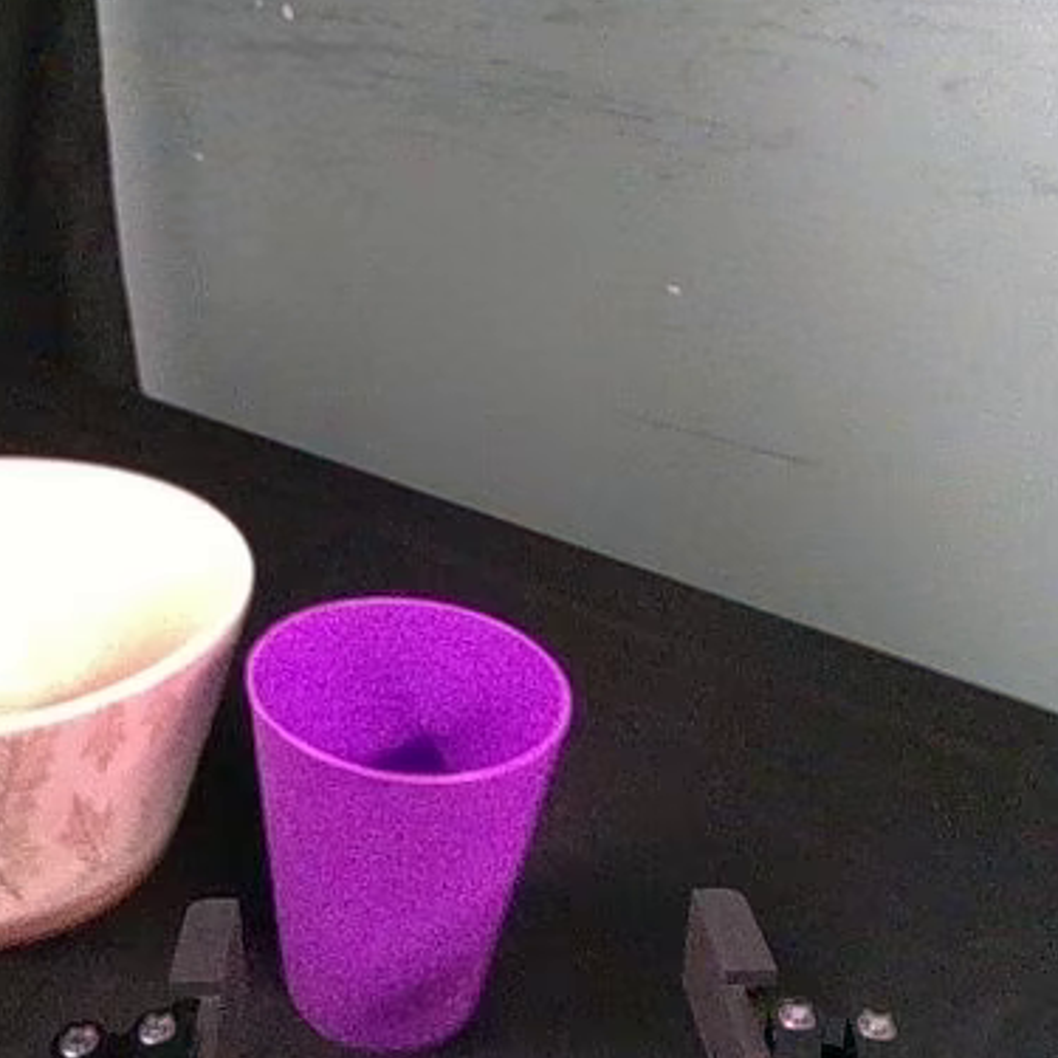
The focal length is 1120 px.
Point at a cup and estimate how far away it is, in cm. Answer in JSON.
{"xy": [410, 718], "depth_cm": 25.7}
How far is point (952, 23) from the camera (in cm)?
57.8
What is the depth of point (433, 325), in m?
0.827
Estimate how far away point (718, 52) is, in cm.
64.9
